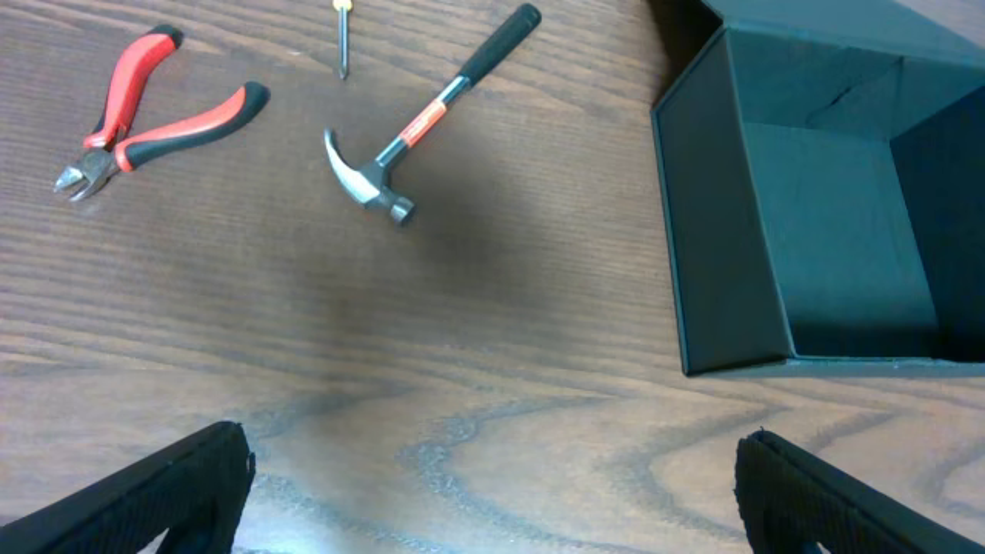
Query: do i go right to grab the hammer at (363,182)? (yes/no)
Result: No
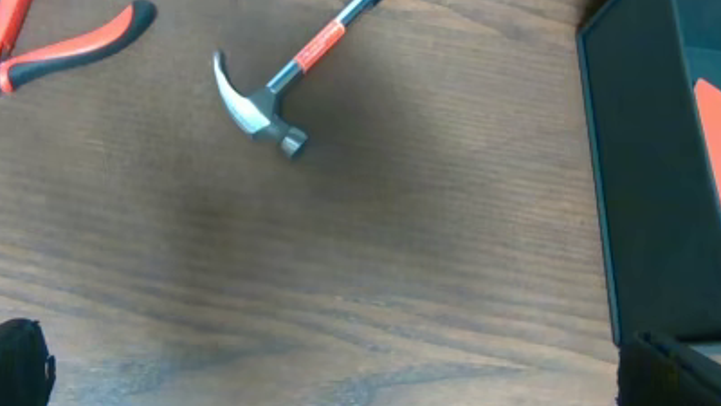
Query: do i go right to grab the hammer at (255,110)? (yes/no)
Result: No
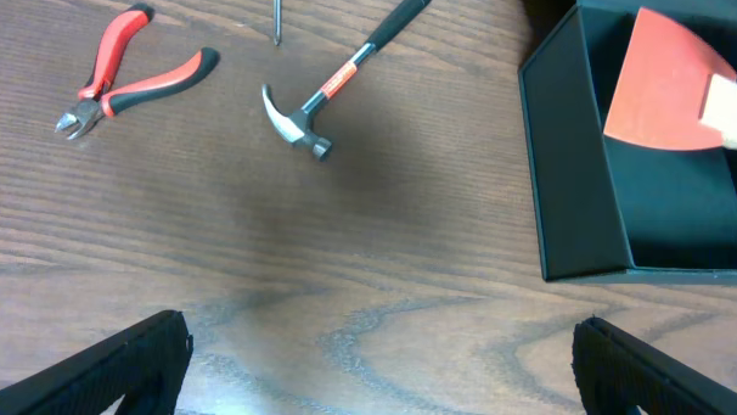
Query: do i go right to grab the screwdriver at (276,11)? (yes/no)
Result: No
